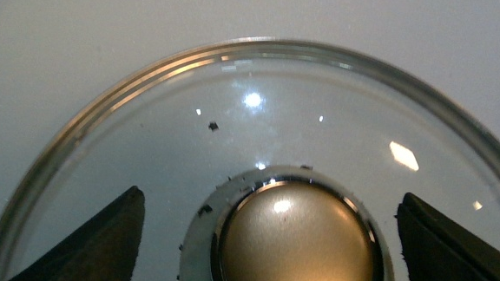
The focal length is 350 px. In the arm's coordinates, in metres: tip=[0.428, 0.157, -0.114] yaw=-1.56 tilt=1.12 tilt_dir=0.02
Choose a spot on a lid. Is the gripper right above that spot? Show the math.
Lid: at (135, 140)
Where the gripper would land: (268, 201)
Offset right in the image ~ -0.061 m
Offset up in the image ~ 0.054 m
Image right, in the arm's axes = (cos(yaw), sin(yaw)) = (cos(-1.56), sin(-1.56)) = (0.011, -1.000)
Image up, in the arm's axes = (-sin(yaw), cos(yaw)) = (1.000, 0.011)
Move = offset right * image right + offset up * image up = -0.061 * (0.011, -1.000) + 0.054 * (1.000, 0.011) = (0.053, 0.062) m
New position = tip + move = (0.428, 0.157) + (0.053, 0.062) = (0.481, 0.219) m
Distance to move = sqrt(0.053**2 + 0.062**2) = 0.082 m
Lined up (within 0.02 m)? 0.082 >= 0.02, so no
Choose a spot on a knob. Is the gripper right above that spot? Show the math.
Knob: at (299, 258)
Where the gripper would land: (268, 201)
Offset right in the image ~ 0.006 m
Offset up in the image ~ -0.018 m
Image right, in the arm's axes = (cos(yaw), sin(yaw)) = (cos(-1.56), sin(-1.56)) = (0.011, -1.000)
Image up, in the arm's axes = (-sin(yaw), cos(yaw)) = (1.000, 0.011)
Move = offset right * image right + offset up * image up = 0.006 * (0.011, -1.000) + (-0.018) * (1.000, 0.011) = (-0.018, -0.006) m
New position = tip + move = (0.428, 0.157) + (-0.018, -0.006) = (0.410, 0.151) m
Distance to move = sqrt((-0.018)**2 + (-0.006)**2) = 0.019 m
Lined up (within 0.02 m)? 0.019 < 0.02, so yes
